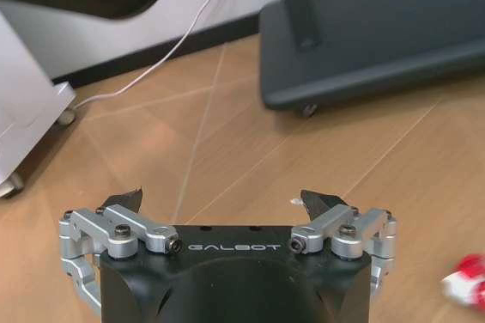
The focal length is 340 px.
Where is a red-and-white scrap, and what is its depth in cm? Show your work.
Location: (468, 284)
Endpoints: (463, 258), (463, 304)
Size in the image = 304 - 258 = 46 px
Real size: about 4.0 cm
Distance = focal length * real size / size in the image = 340 * 4.0 / 46 = 29.6 cm
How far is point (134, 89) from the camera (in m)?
0.945
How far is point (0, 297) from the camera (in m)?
0.504
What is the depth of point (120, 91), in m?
0.965
